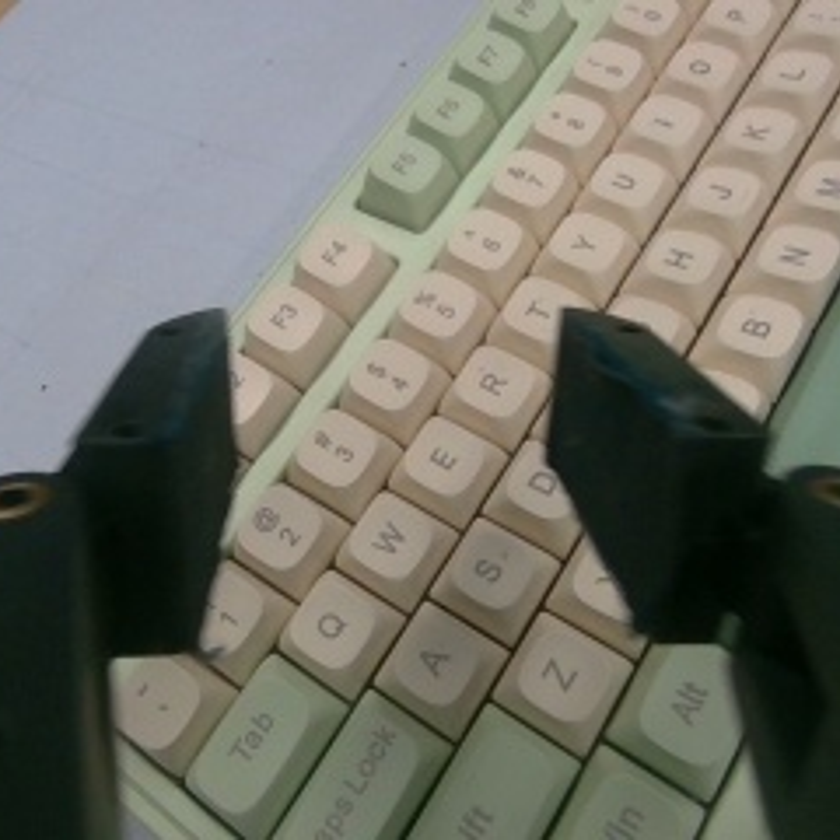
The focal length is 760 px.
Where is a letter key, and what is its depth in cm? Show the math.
Pixel: (435, 463)
Edges: (427, 506), (472, 431)
Size in pixels = sqrt((472 - 427)^2 + (506 - 431)^2) = 87 px
True size ≈ 1.7 cm
Distance = focal length * true size / size in pixels = 760 * 1.7 / 87 = 14.9 cm
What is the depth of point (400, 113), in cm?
19.1
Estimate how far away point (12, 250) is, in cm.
26.0
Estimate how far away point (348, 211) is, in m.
0.185
